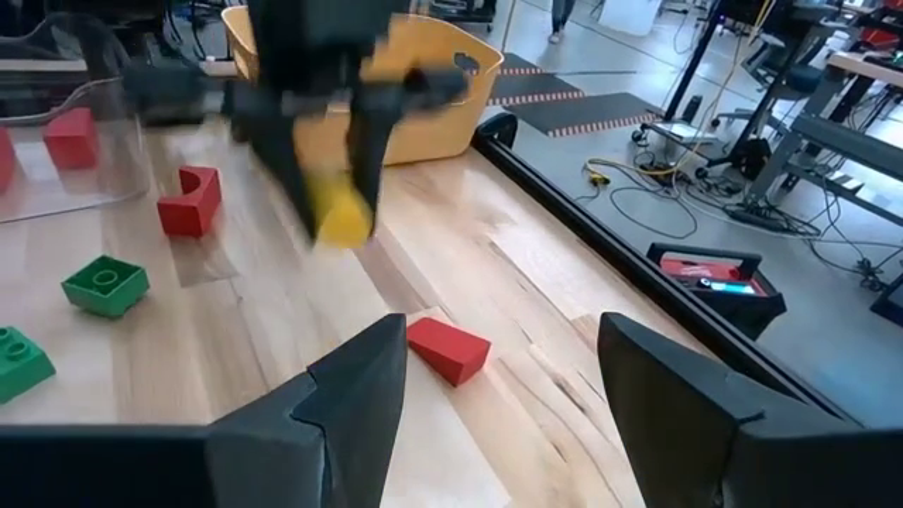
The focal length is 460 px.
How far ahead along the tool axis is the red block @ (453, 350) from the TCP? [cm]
~16.8 cm
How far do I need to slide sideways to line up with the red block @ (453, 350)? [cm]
Left 1.4 cm
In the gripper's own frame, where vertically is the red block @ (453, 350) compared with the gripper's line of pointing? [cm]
Down 11.0 cm
